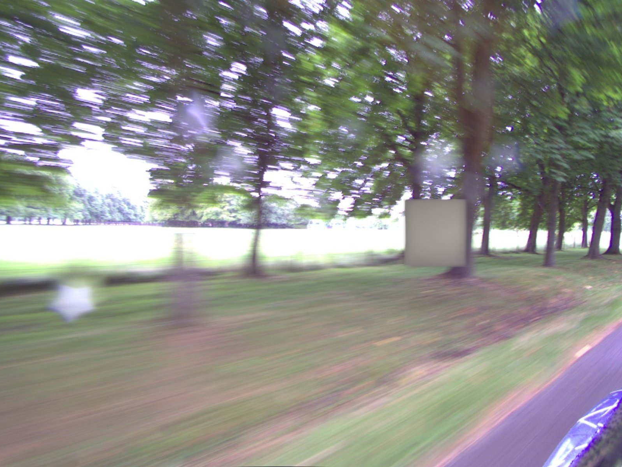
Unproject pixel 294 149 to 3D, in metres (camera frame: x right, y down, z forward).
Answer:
(-0.60, -2.78, 13.21)

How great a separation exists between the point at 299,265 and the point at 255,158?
4255 mm

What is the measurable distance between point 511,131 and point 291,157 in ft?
40.8

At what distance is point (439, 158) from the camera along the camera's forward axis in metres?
26.0

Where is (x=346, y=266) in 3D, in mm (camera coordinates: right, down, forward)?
(1493, 1350, 16734)

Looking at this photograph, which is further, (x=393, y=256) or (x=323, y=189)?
(x=393, y=256)

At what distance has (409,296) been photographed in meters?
9.43

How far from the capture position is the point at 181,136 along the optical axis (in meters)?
6.08

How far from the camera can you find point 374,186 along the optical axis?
2354 centimetres

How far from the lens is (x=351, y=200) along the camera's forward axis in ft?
63.8

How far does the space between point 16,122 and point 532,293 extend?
48.6ft

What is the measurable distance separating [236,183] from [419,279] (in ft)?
23.4

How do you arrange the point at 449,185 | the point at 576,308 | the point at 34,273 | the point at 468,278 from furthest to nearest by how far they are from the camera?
the point at 449,185 → the point at 468,278 → the point at 576,308 → the point at 34,273

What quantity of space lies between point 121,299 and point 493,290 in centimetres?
958

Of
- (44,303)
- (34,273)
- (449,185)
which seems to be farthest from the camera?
(449,185)

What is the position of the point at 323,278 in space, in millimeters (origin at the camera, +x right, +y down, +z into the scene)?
(382, 1389, 12556)

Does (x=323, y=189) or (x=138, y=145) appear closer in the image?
(x=138, y=145)

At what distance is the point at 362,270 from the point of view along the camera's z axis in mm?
14928

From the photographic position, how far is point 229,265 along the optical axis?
1277 cm

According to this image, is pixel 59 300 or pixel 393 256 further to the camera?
pixel 393 256

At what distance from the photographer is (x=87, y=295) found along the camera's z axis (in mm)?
8318

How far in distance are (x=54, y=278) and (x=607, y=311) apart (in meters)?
11.8

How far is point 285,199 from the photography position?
1633cm
